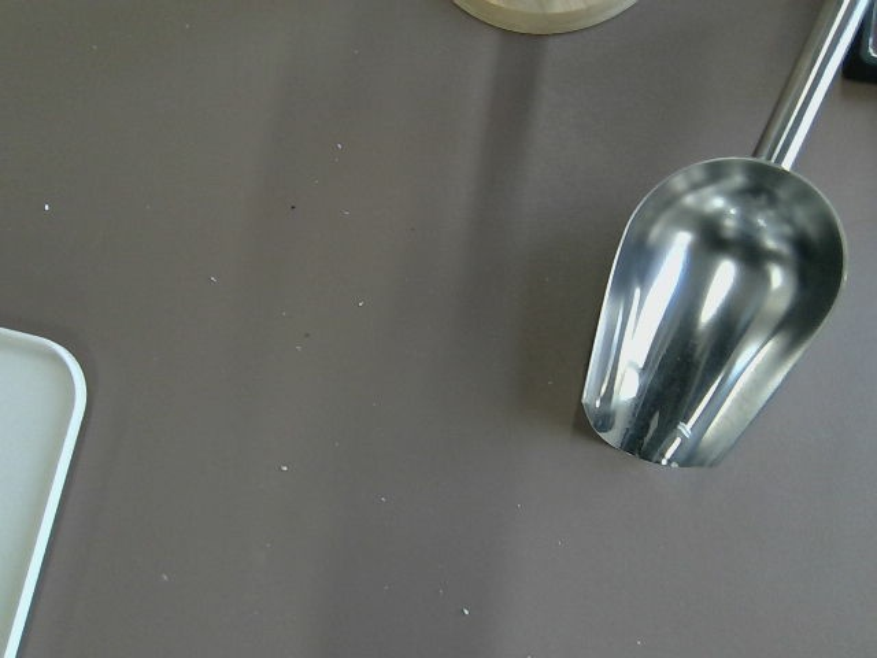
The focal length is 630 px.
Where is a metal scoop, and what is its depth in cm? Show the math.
Pixel: (729, 270)
Endpoints: (673, 175), (838, 293)
Size in pixels = √((838 − 673)² + (293 − 175)²) = 203 px
Actual size ≈ 8.9 cm
Distance = focal length × actual size ÷ size in pixels = 630 × 8.9 ÷ 203 = 27.6 cm
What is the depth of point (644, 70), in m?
0.345
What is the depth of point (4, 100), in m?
0.386
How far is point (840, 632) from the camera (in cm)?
29.6
